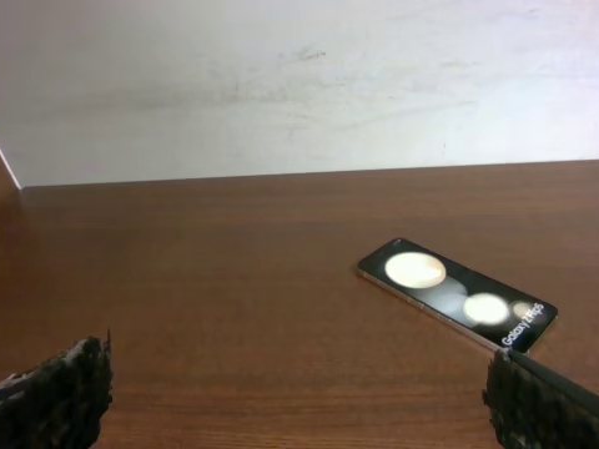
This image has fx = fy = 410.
* **Distance (the pale wall at (318, 75), point (569, 50)) (inches):** 13
* **straight-line distance point (308, 91) to point (459, 359) (inches):** 16
* **point (308, 91) depth estimate (inches):** 23
* **more distant: point (205, 266) or the pale wall at (318, 75):** pale wall at (318, 75)
* **point (347, 399) z distance from camera (inches):** 11
* **point (509, 243) z distance from camera (inches):** 17
* **camera-nearest of point (459, 359) and point (416, 70):** point (459, 359)
